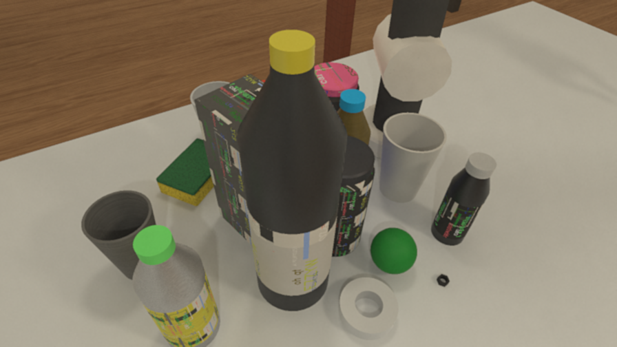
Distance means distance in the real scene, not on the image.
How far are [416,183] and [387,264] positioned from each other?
13.4cm

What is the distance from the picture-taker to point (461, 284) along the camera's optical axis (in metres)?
0.471

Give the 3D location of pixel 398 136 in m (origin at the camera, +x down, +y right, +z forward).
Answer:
(-0.053, 0.130, 0.547)

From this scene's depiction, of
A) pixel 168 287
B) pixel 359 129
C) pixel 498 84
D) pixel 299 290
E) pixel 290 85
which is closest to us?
pixel 290 85

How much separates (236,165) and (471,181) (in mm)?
265

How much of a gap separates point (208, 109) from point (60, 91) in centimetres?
183.2

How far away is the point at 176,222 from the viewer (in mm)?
523

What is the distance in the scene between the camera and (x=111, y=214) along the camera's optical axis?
44.1cm

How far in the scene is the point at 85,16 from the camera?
237.9 centimetres

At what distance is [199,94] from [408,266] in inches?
15.84

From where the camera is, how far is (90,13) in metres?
2.415

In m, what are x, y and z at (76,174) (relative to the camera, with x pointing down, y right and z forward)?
(0.002, -0.356, 0.581)

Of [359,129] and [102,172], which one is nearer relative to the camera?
[359,129]

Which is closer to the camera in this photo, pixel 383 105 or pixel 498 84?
pixel 383 105

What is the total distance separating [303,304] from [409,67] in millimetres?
331

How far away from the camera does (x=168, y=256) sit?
0.307m

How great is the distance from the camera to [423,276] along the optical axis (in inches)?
18.78

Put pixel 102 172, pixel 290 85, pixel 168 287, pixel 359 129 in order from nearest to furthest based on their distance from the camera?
pixel 290 85 → pixel 168 287 → pixel 359 129 → pixel 102 172

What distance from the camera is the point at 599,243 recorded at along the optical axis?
20.44 inches

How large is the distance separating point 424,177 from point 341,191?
17.9cm

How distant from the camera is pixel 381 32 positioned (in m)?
0.549

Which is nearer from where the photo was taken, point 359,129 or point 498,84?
point 359,129

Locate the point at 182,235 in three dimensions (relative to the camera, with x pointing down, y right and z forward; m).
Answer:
(0.084, -0.169, 0.509)
